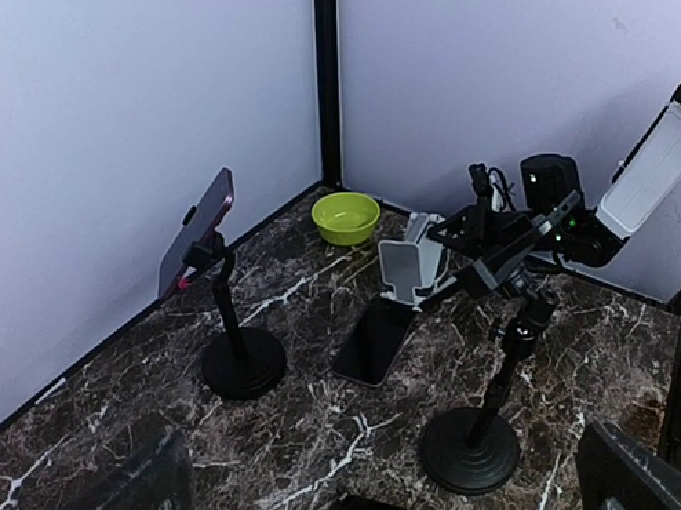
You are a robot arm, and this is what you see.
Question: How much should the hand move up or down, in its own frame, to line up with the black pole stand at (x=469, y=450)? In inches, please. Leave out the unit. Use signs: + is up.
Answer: -13.5

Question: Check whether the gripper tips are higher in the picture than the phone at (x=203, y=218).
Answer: no

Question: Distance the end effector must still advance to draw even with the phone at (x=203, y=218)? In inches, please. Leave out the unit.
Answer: 13.5

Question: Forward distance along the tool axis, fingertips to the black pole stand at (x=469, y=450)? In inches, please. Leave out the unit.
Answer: 10.2

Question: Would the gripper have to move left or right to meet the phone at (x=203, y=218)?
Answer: left

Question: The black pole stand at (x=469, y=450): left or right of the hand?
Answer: right

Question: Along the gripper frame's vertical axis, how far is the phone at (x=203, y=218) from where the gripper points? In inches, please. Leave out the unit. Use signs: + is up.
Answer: -4.0

